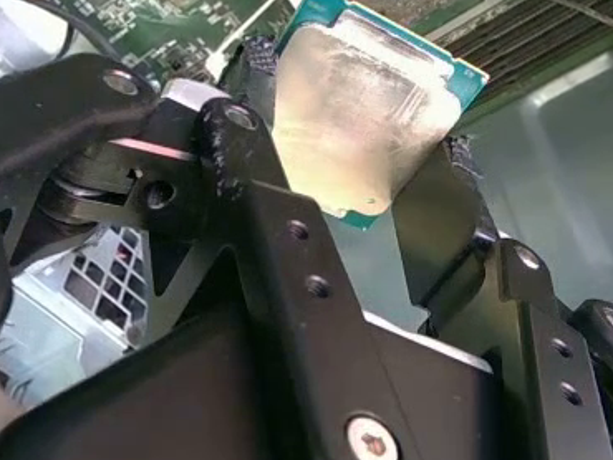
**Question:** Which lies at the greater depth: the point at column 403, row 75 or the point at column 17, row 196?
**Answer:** The point at column 403, row 75.

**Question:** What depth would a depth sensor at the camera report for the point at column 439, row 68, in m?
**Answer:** 0.139 metres.

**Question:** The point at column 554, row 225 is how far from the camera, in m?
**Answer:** 0.269 metres.

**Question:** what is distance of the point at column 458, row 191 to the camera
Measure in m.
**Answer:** 0.138 metres.

